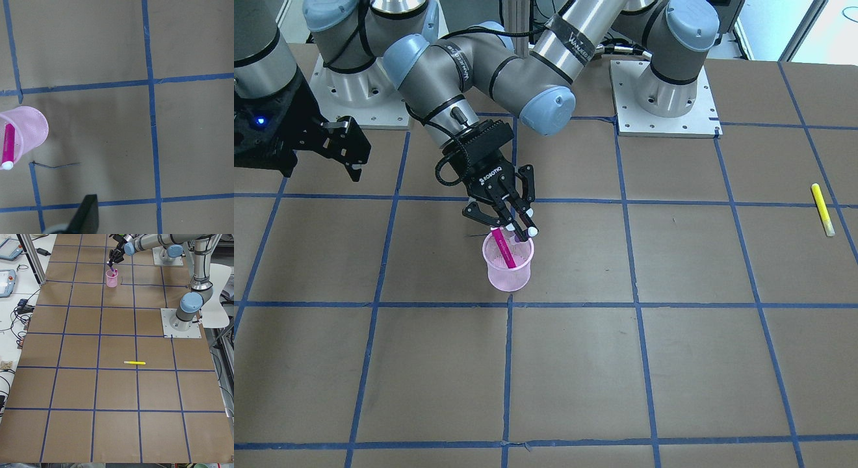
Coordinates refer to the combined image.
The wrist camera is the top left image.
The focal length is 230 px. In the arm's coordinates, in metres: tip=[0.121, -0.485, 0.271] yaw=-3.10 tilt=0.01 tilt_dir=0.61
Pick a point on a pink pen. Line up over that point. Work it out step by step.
Pink pen: pixel (9, 146)
Going straight down, the gripper lands at: (156, 130)
Gap right in the image ≈ -0.230 m
Gap up in the image ≈ -0.004 m
Image right, in the arm's axes = (cos(yaw), sin(yaw)) = (cos(-3.10), sin(-3.10)) = (-0.999, -0.042)
Image up, in the arm's axes = (-sin(yaw), cos(yaw)) = (0.042, -0.999)
Move = gap right × image right + gap up × image up = -0.230 × (-0.999, -0.042) + (-0.004) × (0.042, -0.999) = (0.230, 0.014) m
Target = tip + move = (0.121, -0.485) + (0.230, 0.014) = (0.351, -0.471) m
Distance to move = √(0.230² + 0.014²) = 0.230 m
Lined up before moving (within 0.02 m)? 0.230 ≥ 0.02, so no
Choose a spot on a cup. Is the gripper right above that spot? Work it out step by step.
Cup: pixel (26, 131)
Going straight down, the gripper lands at: (156, 130)
Gap right in the image ≈ -0.205 m
Gap up in the image ≈ 0.017 m
Image right, in the arm's axes = (cos(yaw), sin(yaw)) = (cos(-3.10), sin(-3.10)) = (-0.999, -0.042)
Image up, in the arm's axes = (-sin(yaw), cos(yaw)) = (0.042, -0.999)
Move = gap right × image right + gap up × image up = -0.205 × (-0.999, -0.042) + 0.017 × (0.042, -0.999) = (0.206, -0.008) m
Target = tip + move = (0.121, -0.485) + (0.206, -0.008) = (0.327, -0.493) m
Distance to move = √(0.206² + (-0.008)²) = 0.206 m
Lined up (within 0.02 m)? 0.206 ≥ 0.02, so no
